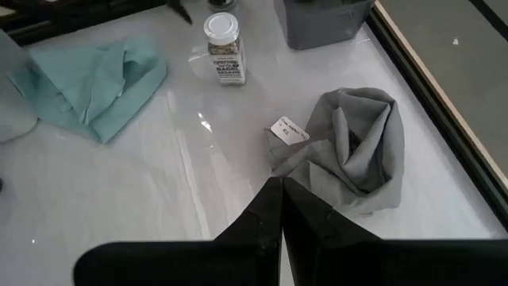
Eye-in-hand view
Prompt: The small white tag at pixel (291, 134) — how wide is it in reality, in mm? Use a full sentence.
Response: The real width of the small white tag at pixel (291, 134) is roughly 43 mm.

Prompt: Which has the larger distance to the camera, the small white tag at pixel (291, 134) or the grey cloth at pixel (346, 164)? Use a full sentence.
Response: Between the small white tag at pixel (291, 134) and the grey cloth at pixel (346, 164), the one lying at greater depth is the small white tag.

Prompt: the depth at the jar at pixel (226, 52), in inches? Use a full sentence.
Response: The jar at pixel (226, 52) sits 13.4 in from the camera.

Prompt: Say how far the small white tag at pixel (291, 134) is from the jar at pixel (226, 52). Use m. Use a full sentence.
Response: From the small white tag at pixel (291, 134) to the jar at pixel (226, 52) it is 0.144 m.

